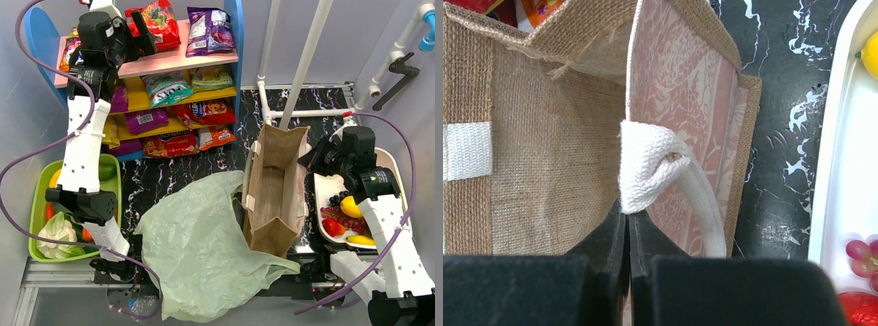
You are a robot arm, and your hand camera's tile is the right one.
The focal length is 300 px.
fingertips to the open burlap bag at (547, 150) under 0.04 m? no
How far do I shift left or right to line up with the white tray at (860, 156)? 0.216 m to the right
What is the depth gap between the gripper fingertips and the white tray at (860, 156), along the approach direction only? roughly 0.096 m
